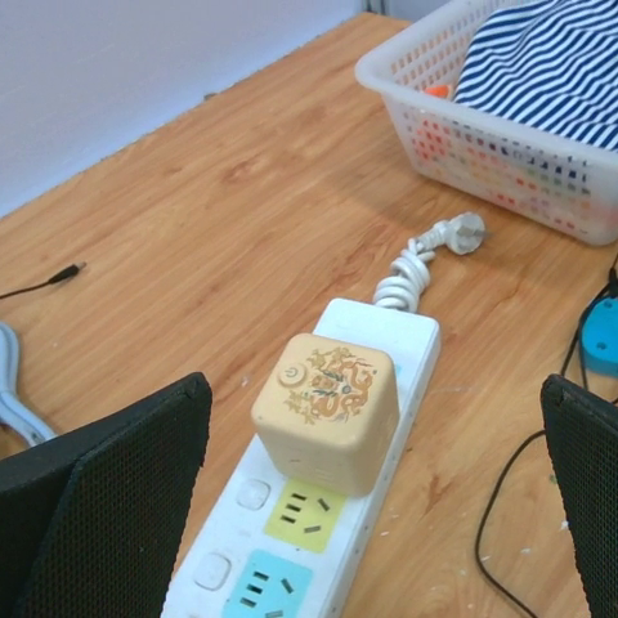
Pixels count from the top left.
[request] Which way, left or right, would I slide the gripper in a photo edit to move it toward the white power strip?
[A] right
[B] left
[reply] B
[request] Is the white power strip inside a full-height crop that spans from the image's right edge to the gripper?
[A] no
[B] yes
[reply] A
